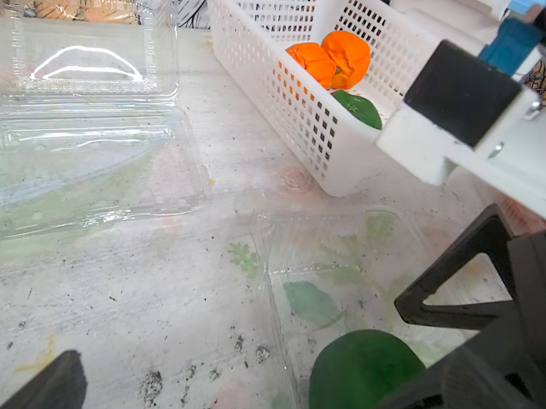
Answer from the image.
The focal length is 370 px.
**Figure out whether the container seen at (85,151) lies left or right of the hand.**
Left.

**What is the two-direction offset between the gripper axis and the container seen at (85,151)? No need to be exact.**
158 mm to the left, then 46 mm down.

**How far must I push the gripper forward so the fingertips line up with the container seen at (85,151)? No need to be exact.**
~227 mm.

